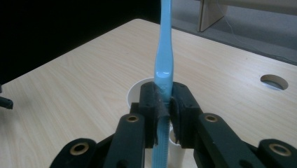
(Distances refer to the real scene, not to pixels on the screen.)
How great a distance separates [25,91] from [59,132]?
20.3 cm

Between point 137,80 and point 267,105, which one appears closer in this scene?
point 267,105

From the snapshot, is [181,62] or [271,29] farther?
[271,29]

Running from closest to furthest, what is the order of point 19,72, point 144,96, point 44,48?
point 144,96, point 19,72, point 44,48

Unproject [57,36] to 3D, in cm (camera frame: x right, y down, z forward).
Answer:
(-39.0, -20.2, 64.8)

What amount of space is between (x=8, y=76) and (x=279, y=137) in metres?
0.785

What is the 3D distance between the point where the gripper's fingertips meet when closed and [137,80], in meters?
0.271

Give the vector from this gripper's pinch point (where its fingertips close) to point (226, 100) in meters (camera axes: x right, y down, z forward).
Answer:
(0.148, 0.028, 0.192)

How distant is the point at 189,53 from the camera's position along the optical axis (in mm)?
433

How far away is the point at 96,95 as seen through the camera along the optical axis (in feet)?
1.193

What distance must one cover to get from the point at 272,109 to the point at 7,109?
1.905ft

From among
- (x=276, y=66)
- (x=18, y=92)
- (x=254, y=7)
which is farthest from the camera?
(x=254, y=7)

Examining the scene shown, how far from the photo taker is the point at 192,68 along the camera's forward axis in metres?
0.384

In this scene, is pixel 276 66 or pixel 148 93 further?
pixel 276 66

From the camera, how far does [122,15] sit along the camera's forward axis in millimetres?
882

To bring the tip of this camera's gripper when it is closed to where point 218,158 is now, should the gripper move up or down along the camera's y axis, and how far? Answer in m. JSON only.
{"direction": "down", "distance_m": 0.018}

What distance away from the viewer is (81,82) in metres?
0.406

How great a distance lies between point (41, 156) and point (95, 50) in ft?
1.115

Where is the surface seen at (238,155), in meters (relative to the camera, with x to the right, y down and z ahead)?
(0.029, 0.023, 0.049)

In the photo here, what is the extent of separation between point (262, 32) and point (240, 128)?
1.755 metres

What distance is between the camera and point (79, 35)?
28.61 inches

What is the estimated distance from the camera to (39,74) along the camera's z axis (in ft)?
1.490

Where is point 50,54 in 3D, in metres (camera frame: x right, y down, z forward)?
(-0.419, -0.125, 0.651)

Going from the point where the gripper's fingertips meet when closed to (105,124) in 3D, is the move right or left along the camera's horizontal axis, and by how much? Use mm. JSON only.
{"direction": "left", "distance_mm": 94}

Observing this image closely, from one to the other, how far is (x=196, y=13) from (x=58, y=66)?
175.2 cm

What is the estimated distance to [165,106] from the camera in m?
0.092

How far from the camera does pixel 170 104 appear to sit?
0.302ft
